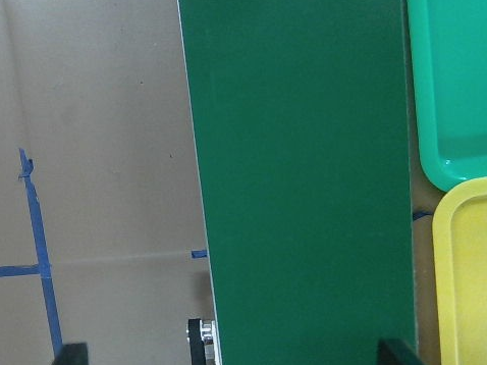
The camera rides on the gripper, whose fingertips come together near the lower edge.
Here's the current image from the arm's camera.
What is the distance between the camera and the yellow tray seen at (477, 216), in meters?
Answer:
around 0.400 m
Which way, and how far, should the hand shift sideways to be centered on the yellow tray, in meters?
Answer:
0.227 m to the right
